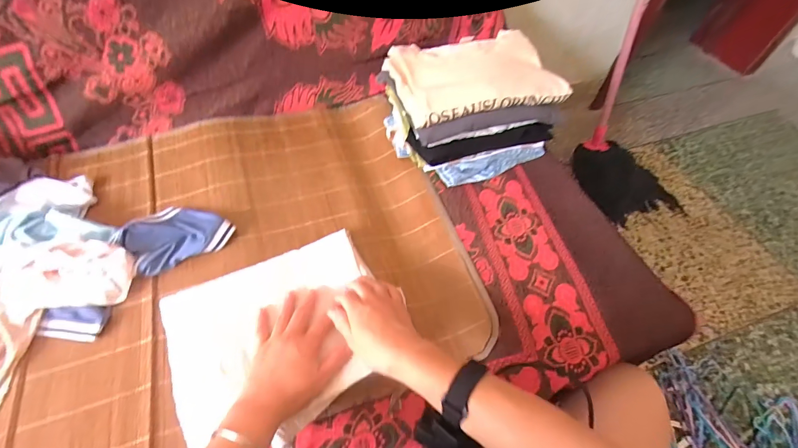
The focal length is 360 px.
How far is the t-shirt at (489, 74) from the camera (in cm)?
64.1
